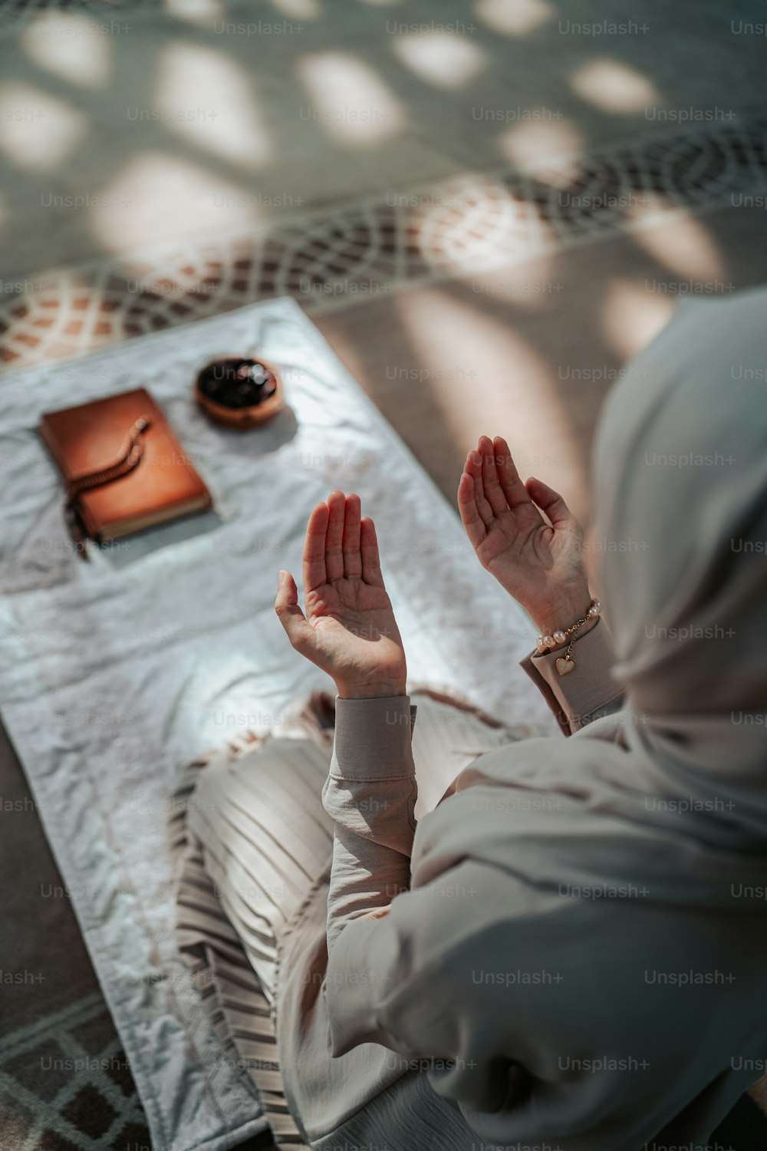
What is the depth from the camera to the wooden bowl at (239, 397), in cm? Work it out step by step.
Edge pixels: (194, 393), (283, 393)
Physical size parallel to the image plane ≈ 23.1 cm
Apparent size = 283 - 194 = 89 px
Focal length ≈ 880 px
Distance from the camera = focal length * physical size / apparent size = 880 * 23.1 / 89 = 228.4 cm
